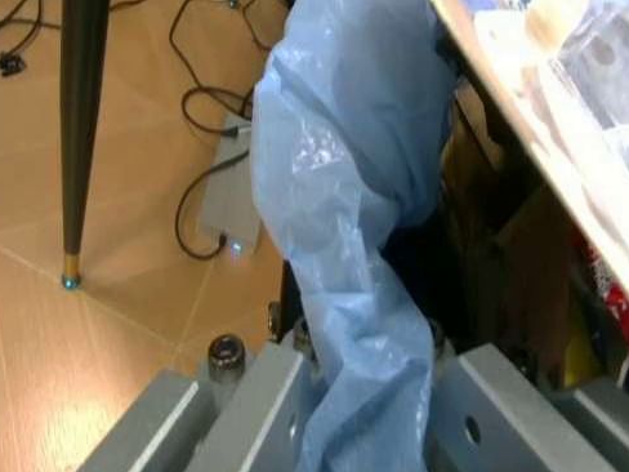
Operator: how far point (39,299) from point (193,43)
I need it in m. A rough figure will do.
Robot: 0.63
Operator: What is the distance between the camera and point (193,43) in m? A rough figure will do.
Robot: 1.12
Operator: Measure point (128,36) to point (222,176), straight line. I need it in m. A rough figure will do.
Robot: 0.40
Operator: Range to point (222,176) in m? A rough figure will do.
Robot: 0.95
